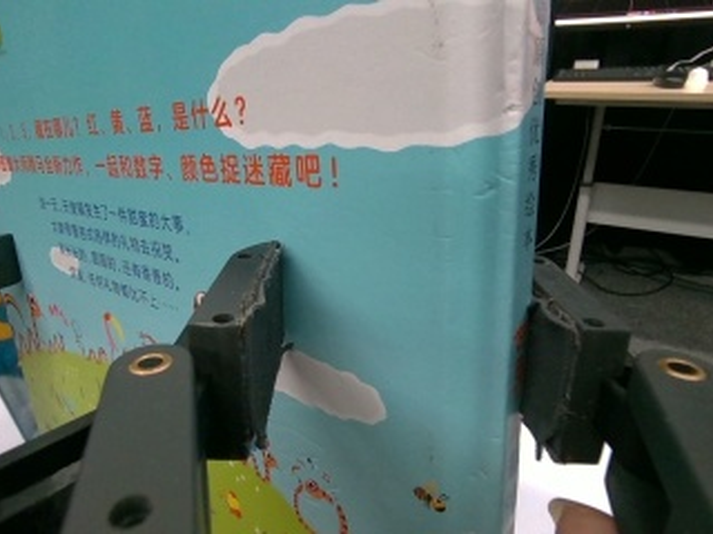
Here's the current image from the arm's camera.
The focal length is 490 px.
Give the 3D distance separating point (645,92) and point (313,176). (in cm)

141.4 centimeters

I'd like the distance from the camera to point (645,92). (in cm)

The depth is 122.1 centimeters.

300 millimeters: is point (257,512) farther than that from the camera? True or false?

False.

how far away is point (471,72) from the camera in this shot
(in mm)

Looks like 66 millimeters.

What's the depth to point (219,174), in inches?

Looks like 4.1 inches.

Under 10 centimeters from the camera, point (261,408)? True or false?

True.

